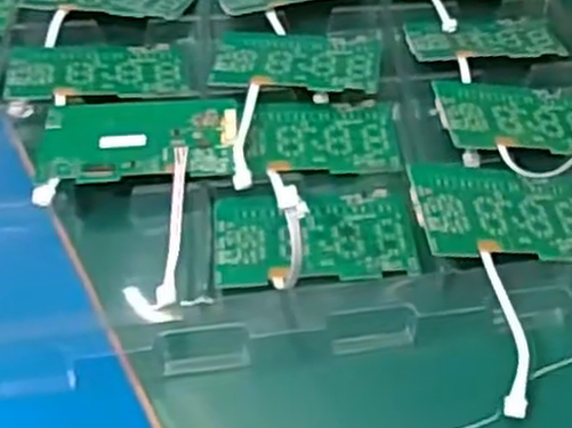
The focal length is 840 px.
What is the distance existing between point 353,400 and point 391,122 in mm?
242

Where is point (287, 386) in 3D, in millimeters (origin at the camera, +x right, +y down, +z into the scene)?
(3, 102, 516)

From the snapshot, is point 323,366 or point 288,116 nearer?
point 323,366

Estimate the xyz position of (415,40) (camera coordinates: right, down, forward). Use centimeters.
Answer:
(11.2, -15.2, 71.7)

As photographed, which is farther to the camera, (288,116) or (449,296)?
(288,116)

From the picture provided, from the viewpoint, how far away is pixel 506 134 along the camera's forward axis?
617mm

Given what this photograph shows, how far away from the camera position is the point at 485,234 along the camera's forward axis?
1.798ft

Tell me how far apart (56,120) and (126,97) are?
5.4cm

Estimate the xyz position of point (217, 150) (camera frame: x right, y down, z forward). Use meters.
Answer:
(-0.047, -0.047, 0.618)

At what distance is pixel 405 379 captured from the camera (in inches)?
20.00

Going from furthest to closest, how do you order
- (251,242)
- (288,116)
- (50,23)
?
(50,23) → (288,116) → (251,242)

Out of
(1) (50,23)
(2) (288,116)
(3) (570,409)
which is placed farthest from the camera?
(1) (50,23)

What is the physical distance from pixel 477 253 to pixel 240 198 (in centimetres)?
17.3

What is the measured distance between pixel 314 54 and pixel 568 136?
220mm

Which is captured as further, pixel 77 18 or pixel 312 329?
pixel 77 18

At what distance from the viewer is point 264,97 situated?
676 mm

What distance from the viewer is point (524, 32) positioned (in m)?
0.72

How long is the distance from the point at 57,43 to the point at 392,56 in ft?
0.91

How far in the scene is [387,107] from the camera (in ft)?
2.21

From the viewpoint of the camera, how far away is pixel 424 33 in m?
0.72

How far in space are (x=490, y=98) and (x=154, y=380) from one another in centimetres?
32.3

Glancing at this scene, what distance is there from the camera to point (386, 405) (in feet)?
1.64

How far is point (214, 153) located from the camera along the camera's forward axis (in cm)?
61.5
